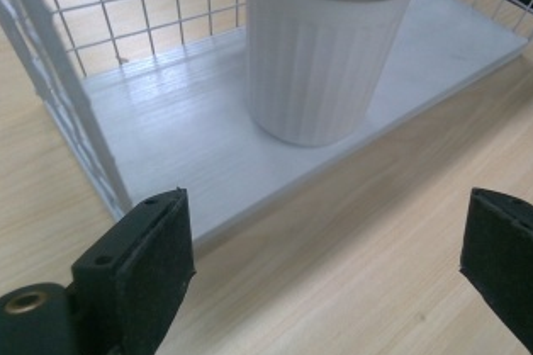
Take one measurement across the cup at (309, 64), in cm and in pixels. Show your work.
Physical size ≈ 7.5 cm
Endpoints: (248, 64), (384, 64)
Size in pixels = 384 - 248 = 136 px
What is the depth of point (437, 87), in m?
0.294
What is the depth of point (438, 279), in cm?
21.1
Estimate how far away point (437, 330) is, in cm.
19.4
